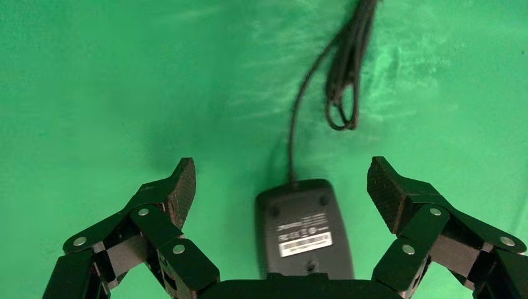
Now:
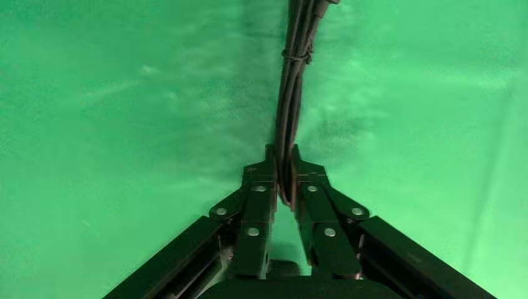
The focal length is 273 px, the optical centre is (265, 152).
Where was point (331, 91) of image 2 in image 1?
[406, 33]
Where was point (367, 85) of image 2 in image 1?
[439, 31]
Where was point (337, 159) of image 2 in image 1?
[404, 101]
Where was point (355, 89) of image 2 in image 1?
[428, 33]
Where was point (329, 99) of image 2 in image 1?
[403, 41]
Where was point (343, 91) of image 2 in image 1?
[416, 34]
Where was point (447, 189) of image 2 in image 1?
[503, 144]
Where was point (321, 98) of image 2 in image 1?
[396, 38]
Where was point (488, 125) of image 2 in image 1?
out of view
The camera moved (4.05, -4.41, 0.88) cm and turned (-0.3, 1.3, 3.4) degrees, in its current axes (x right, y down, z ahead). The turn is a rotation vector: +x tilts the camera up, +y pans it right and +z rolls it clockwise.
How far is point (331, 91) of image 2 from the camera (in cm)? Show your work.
Same point in image 1: (406, 33)
Lens distortion: small
Corrected for the turn = (406, 33) rotated by (0.3, -1.3, -3.4) degrees = (391, 25)
Parallax in y = 25 - 91 = -66 px
Pixels from centre = 25 - 152 = -127 px
Depth = (focal length * move down - pixels from centre * move ahead) / parallax = (273 * (-4.41) - (-127) * 0.88) / (-66) = (-1203.93 - (-111.76)) / (-66) = -1092.17 / (-66) = 16.5 cm
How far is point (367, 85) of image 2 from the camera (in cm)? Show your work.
Same point in image 1: (439, 31)
Lens distortion: small
Corrected for the turn = (439, 31) rotated by (0.3, -1.3, -3.4) degrees = (423, 21)
Parallax in y = 21 - 85 = -64 px
Pixels from centre = 21 - 152 = -131 px
Depth = (focal length * move down - pixels from centre * move ahead) / parallax = (273 * (-4.41) - (-131) * 0.88) / (-64) = (-1203.93 - (-115.28)) / (-64) = -1088.65 / (-64) = 17.0 cm
